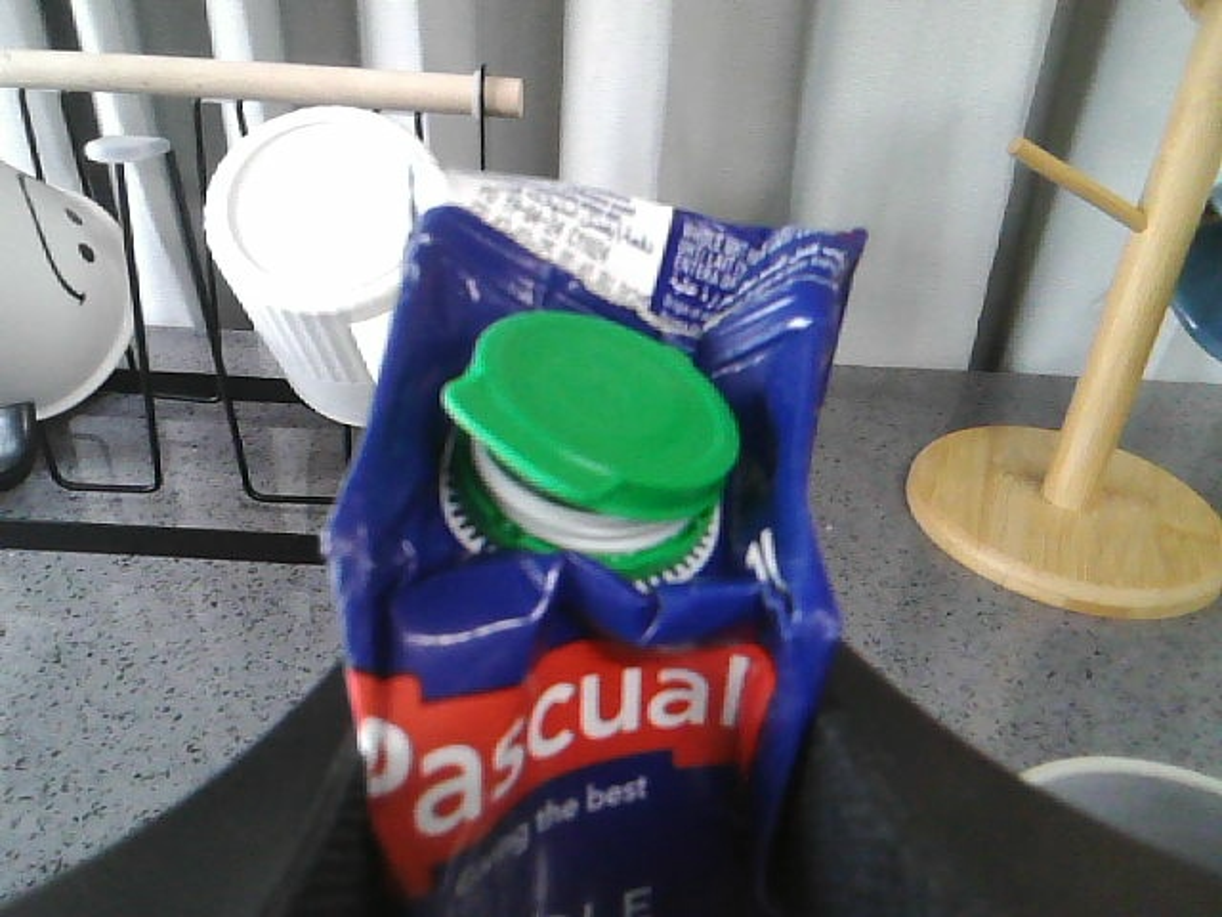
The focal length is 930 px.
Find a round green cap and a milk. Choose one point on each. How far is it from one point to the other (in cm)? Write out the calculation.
Round green cap: pixel (592, 411), depth ~ 8.5 cm
Milk: pixel (573, 736), depth ~ 8.4 cm
Difference across the image ~ 2.9 cm
Depth difference = 8.5 - 8.4 = 0.1 cm
Straight-line distance = sqrt(difference across the image**2 + depth difference**2) = sqrt(2.9**2 + 0.1**2) = 2.9 cm
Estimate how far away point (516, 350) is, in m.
0.09
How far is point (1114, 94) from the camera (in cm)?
49.2
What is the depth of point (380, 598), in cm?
7.5
